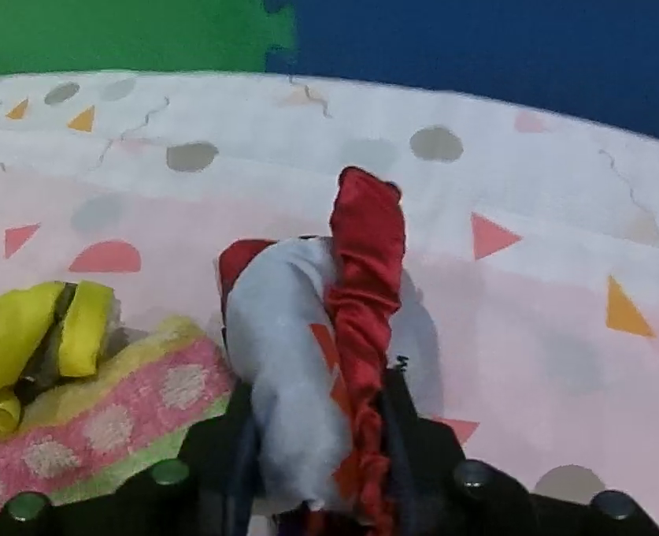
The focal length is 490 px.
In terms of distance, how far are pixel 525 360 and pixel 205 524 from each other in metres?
0.142

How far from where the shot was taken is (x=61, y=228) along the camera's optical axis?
227 millimetres

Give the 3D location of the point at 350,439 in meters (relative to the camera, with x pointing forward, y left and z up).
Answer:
(0.095, -0.004, -0.035)

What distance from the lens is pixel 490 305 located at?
192 millimetres

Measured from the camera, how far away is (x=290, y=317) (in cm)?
10.9

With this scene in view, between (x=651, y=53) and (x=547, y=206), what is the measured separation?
0.145 m

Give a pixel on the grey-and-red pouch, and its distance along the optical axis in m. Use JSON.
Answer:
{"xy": [319, 361], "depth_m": 0.104}

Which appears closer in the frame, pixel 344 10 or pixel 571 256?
pixel 571 256

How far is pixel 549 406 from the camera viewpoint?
16.0 cm

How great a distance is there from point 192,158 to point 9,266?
0.118 meters

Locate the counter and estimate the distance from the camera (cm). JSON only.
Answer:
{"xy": [602, 258], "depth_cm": 20.7}

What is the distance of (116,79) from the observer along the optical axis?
0.335m

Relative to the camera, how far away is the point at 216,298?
0.196 m

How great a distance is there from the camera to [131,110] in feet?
0.986

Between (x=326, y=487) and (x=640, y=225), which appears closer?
(x=326, y=487)

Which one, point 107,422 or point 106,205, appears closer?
point 107,422

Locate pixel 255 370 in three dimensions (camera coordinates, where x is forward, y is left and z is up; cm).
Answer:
(10.5, 1.6, -2.3)

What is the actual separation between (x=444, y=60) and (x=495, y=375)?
0.215 meters

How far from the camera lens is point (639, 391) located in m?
0.160
